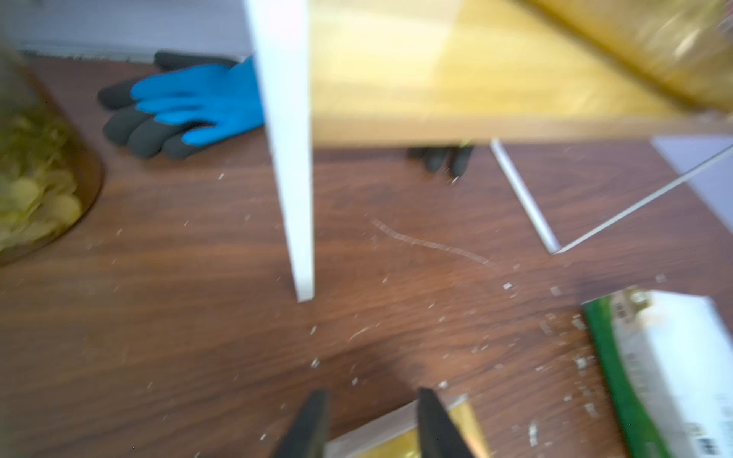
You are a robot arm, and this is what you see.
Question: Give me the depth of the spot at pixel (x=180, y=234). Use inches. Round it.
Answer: 9 in

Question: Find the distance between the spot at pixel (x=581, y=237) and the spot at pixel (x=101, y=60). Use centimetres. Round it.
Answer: 59 cm

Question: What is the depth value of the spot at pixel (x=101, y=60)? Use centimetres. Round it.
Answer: 29 cm

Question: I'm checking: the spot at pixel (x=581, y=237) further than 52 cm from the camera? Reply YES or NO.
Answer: NO

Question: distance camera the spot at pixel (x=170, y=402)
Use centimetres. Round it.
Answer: 17 cm

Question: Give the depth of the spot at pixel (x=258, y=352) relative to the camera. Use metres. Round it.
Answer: 0.19 m

